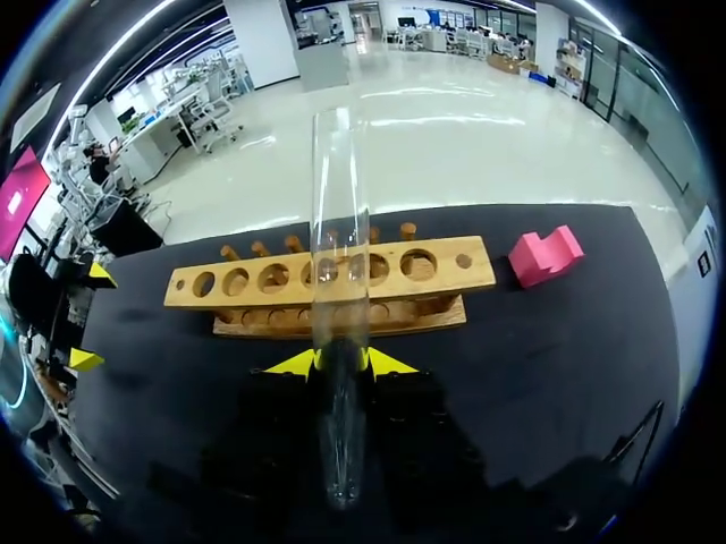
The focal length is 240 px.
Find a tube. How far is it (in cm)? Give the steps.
Location: (338, 227)
Edges: (312, 308), (368, 308)
Size in the image = 368 - 312 = 56 px
Real size ≈ 2.2 cm
Depth = focal length × real size / size in the image = 240 × 2.2 / 56 = 9.4 cm
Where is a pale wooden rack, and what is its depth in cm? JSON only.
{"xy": [420, 277], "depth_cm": 14.2}
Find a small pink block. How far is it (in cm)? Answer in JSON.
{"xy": [538, 260], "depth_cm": 16.9}
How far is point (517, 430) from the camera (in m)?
0.127
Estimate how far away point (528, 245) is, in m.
0.178
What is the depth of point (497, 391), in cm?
15.1
